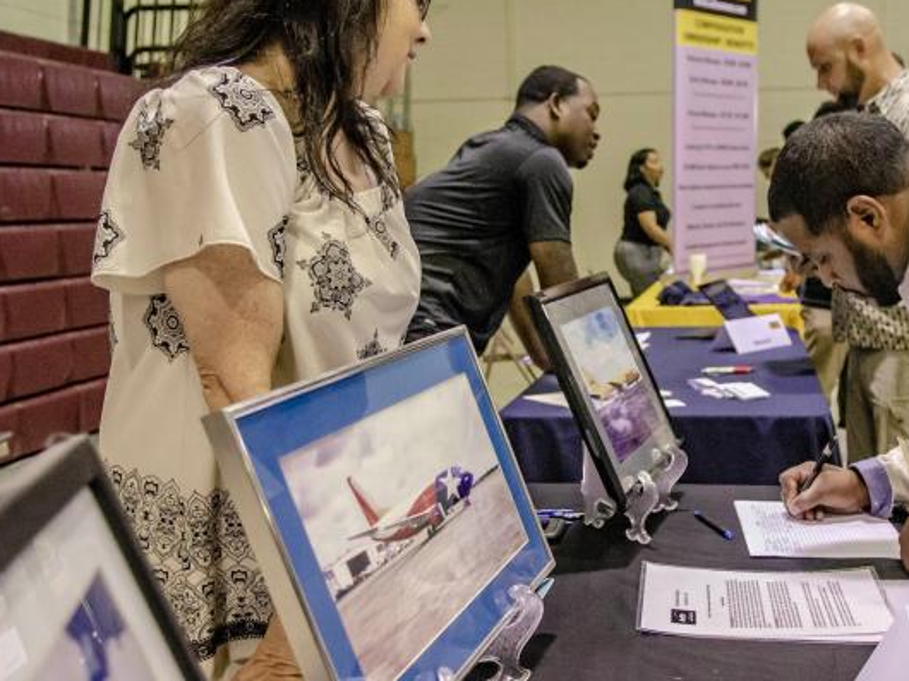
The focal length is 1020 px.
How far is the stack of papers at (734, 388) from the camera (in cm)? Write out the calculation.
Edge pixels: (689, 385), (769, 393)
Actual span ≈ 18.6 cm
Apparent span = √((769 − 689)² + (393 − 385)²) = 80 px
Distance from the camera = focal length × actual span / apparent span = 1020 × 18.6 / 80 = 237.2 cm
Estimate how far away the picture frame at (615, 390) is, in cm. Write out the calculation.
Edge pixels: (541, 291), (624, 504)
Actual span ≈ 34.3 cm
Apparent span = √((624 − 541)² + (504 − 291)²) = 229 px
Distance from the camera = focal length × actual span / apparent span = 1020 × 34.3 / 229 = 152.8 cm
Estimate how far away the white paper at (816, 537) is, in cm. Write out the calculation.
Edge pixels: (740, 527), (897, 534)
Actual span ≈ 21.5 cm
Apparent span = √((897 − 740)² + (534 − 527)²) = 157 px
Distance from the camera = focal length × actual span / apparent span = 1020 × 21.5 / 157 = 139.7 cm
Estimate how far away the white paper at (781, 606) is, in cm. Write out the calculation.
Edge pixels: (639, 600), (889, 608)
Actual span ≈ 28.5 cm
Apparent span = √((889 − 639)² + (608 − 600)²) = 250 px
Distance from the camera = focal length × actual span / apparent span = 1020 × 28.5 / 250 = 116.3 cm
